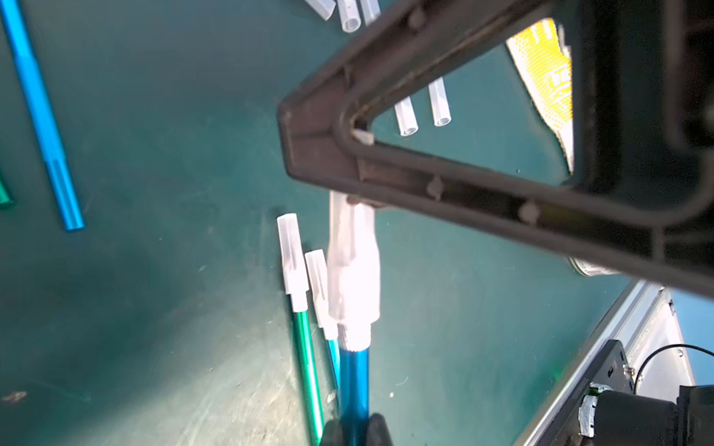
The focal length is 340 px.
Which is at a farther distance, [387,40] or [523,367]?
[523,367]

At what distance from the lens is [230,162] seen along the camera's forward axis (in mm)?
173

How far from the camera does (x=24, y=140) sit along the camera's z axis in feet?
0.427

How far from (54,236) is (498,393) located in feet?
0.952

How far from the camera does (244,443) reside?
0.161 meters

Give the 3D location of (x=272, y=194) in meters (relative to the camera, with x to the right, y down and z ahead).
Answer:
(-0.046, -0.014, 0.183)

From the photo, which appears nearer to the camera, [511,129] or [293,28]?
[293,28]

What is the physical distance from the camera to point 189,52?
0.168 metres

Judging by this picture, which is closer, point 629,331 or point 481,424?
point 481,424

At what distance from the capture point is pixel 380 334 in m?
0.211

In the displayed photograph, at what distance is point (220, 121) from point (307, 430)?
0.512ft

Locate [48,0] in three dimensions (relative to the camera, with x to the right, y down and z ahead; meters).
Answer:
(-0.128, -0.086, 0.140)

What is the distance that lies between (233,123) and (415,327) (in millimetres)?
162

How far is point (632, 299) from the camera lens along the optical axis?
416mm

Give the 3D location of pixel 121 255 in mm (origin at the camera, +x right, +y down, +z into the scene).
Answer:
(-100, 13, 143)

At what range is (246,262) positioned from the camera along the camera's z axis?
0.171 meters

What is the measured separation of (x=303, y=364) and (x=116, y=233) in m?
0.105

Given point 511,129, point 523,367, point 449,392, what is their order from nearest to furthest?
point 449,392
point 523,367
point 511,129

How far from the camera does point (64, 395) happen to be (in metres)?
0.127

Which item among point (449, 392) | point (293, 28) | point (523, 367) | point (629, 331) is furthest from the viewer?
point (629, 331)

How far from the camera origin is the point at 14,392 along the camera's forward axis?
0.120 metres

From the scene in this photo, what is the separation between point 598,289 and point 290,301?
357 mm

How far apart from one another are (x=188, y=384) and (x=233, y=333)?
2.7 cm
